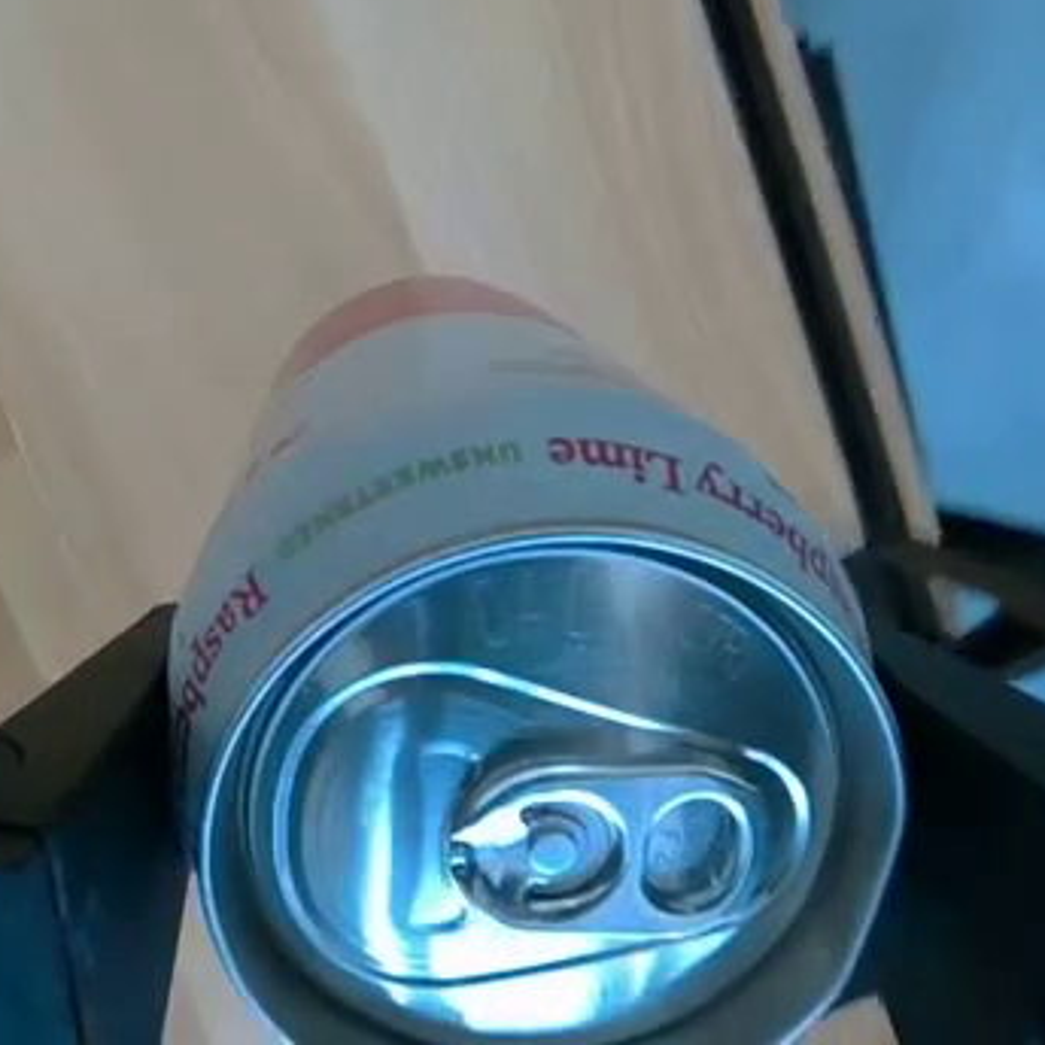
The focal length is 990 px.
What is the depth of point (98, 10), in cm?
22.8
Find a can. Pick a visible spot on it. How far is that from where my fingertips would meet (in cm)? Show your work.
Where the fingertips would meet: at (488, 671), depth ≈ 10.9 cm
Can: at (542, 745), depth ≈ 7.1 cm
Ahead = object depth - fingertip depth = 7.1 - 10.9 = -3.8 cm
Right of the fingertips ≈ 0.0 cm
Down from the fingertips ≈ -0.1 cm
Total distance = sqrt(ahead^2 + right^2 + down^2) = sqrt((-3.8)^2 + 0.0^2 + (-0.1)^2) = 3.8 cm
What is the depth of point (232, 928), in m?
0.073
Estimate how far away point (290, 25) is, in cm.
23.1
